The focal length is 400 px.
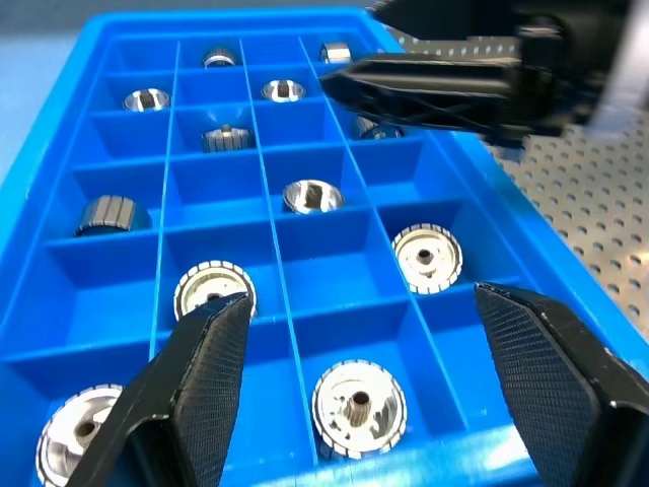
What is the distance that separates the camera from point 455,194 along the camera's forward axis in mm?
217

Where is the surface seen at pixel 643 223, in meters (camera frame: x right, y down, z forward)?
(0.222, -0.014, 0.274)

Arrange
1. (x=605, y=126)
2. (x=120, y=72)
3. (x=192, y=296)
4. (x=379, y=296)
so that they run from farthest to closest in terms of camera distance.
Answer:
(x=120, y=72) > (x=379, y=296) > (x=192, y=296) > (x=605, y=126)

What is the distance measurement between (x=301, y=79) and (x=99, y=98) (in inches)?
5.77

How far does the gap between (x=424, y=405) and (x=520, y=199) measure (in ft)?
0.332

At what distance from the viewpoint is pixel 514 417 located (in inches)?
3.46

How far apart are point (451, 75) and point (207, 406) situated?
5.43 inches

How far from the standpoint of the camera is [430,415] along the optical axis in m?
0.159

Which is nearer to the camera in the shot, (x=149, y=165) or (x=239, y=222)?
(x=239, y=222)

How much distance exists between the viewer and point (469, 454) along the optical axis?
115 millimetres

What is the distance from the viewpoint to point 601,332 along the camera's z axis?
13.9cm

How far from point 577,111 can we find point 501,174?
53 millimetres

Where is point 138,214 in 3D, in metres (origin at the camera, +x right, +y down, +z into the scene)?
(-0.095, -0.015, 0.202)

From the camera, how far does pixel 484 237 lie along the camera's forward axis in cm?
19.5

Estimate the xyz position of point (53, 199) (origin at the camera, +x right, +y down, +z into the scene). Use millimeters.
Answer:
(-130, -22, 190)

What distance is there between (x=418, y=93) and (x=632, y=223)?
221 mm

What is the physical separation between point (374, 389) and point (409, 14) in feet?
0.522

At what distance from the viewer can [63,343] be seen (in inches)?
7.01

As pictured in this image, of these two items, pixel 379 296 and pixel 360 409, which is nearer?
pixel 360 409

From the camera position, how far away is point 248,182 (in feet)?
0.796

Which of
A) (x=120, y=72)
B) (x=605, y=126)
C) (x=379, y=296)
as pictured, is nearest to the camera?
(x=605, y=126)

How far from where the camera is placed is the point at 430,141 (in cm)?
24.1

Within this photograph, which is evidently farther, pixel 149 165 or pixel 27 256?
pixel 149 165
